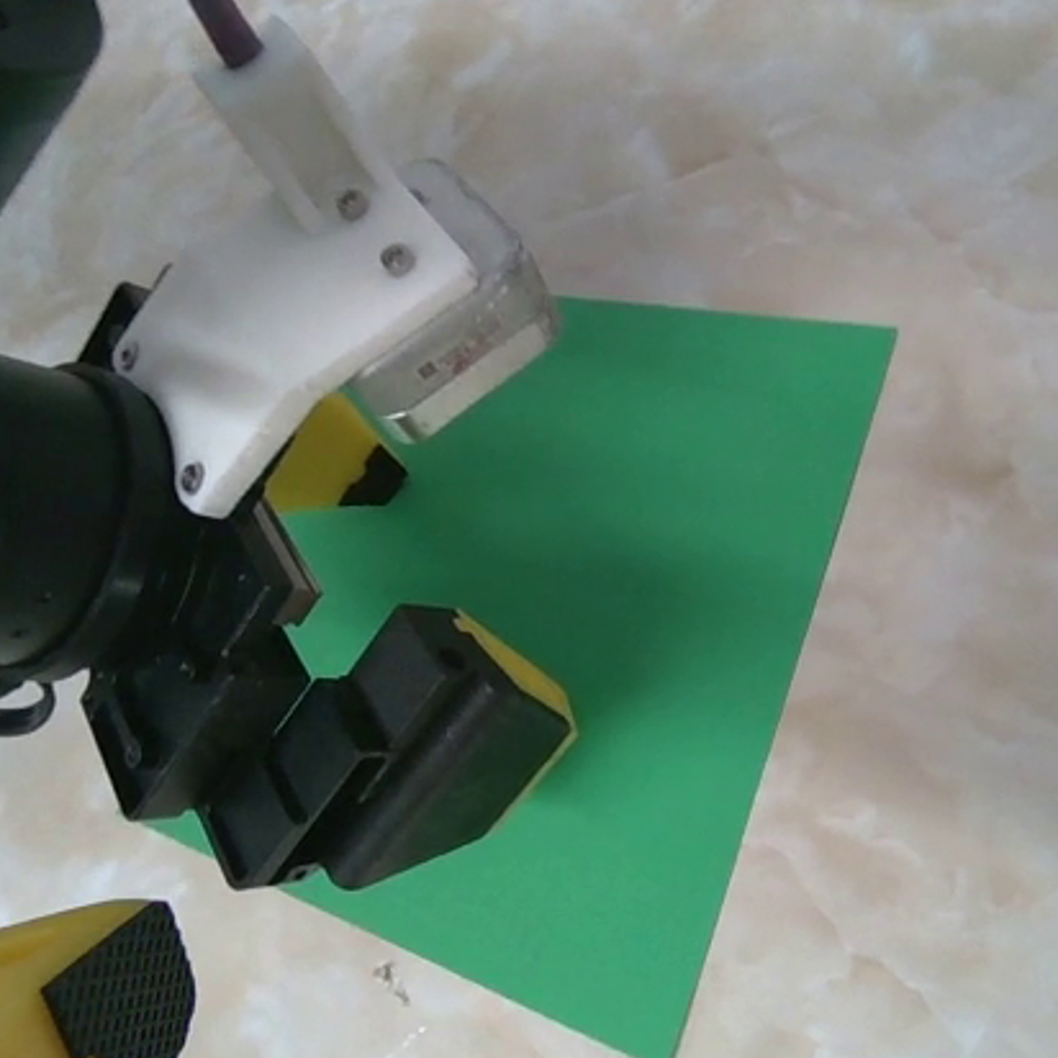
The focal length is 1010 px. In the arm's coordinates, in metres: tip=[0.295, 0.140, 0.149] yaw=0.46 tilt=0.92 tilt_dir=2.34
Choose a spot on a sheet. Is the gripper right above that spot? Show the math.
Sheet: at (668, 584)
Spot straight below the gripper: (912, 980)
Offset right in the image ≈ -0.052 m
Offset up in the image ≈ 0.097 m
Image right, in the arm's axes = (cos(yaw), sin(yaw)) = (cos(0.46), sin(0.46)) = (0.896, 0.444)
Image up, in the arm's axes = (-sin(yaw), cos(yaw)) = (-0.444, 0.896)
Move = offset right × image right + offset up × image up = -0.052 × (0.896, 0.444) + 0.097 × (-0.444, 0.896) = (-0.090, 0.064) m
New position = tip + move = (0.295, 0.140) + (-0.090, 0.064) = (0.205, 0.204) m
Distance to move = √((-0.090)² + 0.064²) = 0.110 m
Lined up (within 0.02 m)? 0.110 ≥ 0.02, so no
